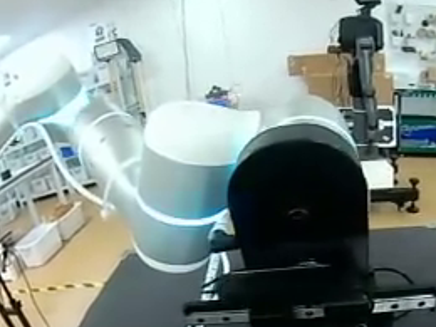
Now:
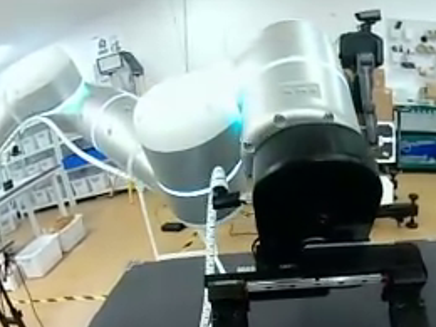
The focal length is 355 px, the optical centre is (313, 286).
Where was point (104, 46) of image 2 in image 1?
[101, 33]
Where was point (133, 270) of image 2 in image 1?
[128, 259]
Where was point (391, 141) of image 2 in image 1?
[391, 125]
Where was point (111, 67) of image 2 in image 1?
[108, 54]
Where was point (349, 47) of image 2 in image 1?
[348, 31]
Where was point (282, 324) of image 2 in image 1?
hidden
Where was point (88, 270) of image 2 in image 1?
[87, 258]
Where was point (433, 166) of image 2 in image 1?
[434, 151]
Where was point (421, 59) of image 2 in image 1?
[422, 43]
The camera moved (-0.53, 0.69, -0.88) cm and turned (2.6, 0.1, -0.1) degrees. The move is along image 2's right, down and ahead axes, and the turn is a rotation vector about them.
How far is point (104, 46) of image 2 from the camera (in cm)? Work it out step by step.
Same point in image 1: (101, 33)
Lens distortion: too large to triangulate
Depth by eye ~ 275.0 cm
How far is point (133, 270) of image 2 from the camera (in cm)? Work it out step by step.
Same point in image 1: (128, 259)
Lens distortion: too large to triangulate
Depth by eye ~ 67.9 cm
